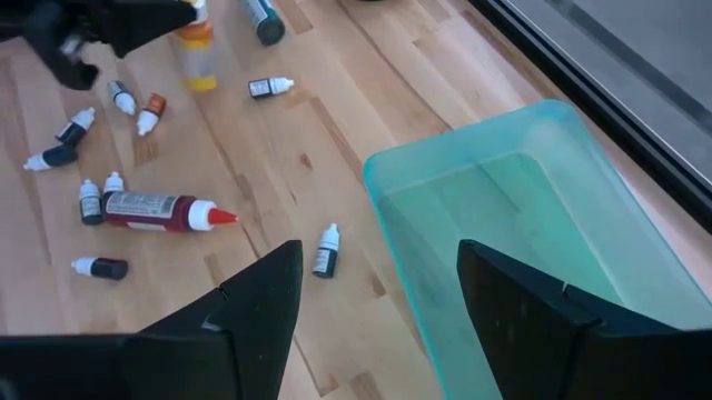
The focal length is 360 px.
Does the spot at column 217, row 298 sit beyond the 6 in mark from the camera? no
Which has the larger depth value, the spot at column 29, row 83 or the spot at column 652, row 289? spot at column 29, row 83
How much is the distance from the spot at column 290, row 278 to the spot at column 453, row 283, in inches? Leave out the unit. 9.9
